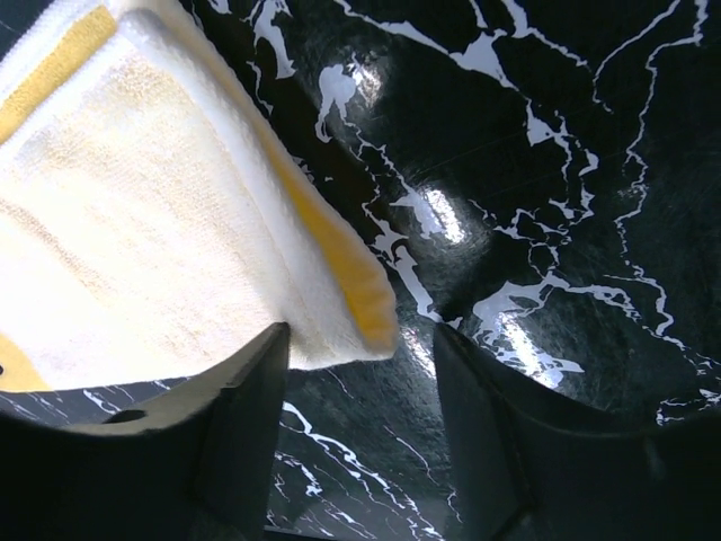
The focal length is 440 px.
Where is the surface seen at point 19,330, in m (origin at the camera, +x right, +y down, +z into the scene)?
(-0.198, 0.032, 0.251)

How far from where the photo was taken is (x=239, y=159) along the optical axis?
11.4cm

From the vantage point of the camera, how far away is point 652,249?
4.20 inches

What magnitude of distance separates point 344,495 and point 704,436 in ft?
0.926

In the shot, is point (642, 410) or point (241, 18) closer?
point (241, 18)

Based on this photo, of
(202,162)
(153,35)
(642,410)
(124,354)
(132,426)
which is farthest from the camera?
(124,354)

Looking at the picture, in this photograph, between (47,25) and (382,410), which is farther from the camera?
(382,410)

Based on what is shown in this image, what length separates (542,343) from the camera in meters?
0.139

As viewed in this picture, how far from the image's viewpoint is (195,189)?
0.130 meters

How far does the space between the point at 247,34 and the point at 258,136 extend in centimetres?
2.4

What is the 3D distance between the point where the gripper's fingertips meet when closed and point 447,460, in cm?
10.0

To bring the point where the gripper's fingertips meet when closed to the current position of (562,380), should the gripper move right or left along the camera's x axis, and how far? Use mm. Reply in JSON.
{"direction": "right", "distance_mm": 68}

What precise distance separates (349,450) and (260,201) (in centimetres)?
16.4

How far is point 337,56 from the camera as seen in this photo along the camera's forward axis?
0.101 metres

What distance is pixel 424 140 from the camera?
0.353 feet

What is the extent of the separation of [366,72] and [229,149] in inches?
1.58

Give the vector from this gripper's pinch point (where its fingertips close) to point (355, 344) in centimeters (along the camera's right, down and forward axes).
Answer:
(-0.1, 0.2, -1.5)

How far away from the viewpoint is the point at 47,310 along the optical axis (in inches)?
8.49

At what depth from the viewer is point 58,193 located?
153 millimetres

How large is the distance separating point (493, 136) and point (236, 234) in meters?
0.080

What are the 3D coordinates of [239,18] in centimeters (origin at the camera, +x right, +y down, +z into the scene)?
(-2.9, -6.0, 10.2)

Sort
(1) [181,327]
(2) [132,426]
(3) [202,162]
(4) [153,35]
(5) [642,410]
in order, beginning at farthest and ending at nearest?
(1) [181,327]
(5) [642,410]
(3) [202,162]
(4) [153,35]
(2) [132,426]

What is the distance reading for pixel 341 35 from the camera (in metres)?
0.097

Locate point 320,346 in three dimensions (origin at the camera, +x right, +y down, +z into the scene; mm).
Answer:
(-15, 23, 145)

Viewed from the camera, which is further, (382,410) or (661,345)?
(382,410)

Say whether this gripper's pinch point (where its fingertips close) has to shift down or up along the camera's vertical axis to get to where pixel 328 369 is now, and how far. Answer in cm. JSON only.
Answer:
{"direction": "down", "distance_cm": 2.1}

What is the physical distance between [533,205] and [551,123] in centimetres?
2.1
